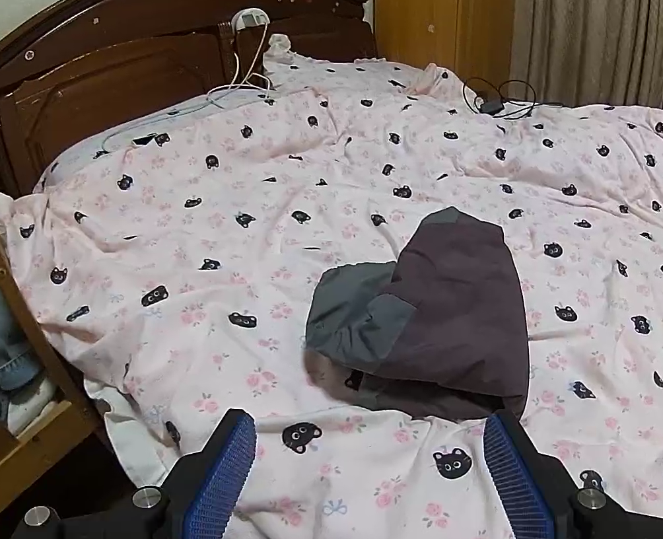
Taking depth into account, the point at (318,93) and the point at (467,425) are 92.7 cm apart.
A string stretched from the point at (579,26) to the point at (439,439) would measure 210.4 cm.
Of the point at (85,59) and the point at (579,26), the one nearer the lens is the point at (85,59).
